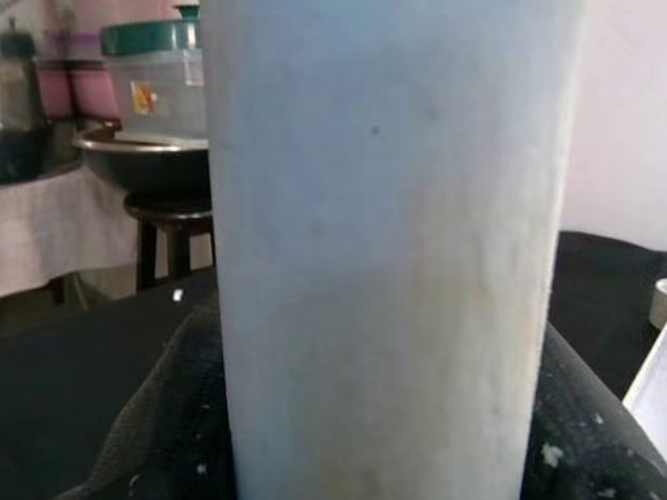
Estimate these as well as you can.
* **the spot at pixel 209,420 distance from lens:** 6.1 cm
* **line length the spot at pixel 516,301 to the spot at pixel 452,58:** 2.5 cm
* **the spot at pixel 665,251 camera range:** 70.2 cm
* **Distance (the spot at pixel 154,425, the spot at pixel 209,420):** 0.6 cm
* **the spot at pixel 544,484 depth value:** 6.0 cm
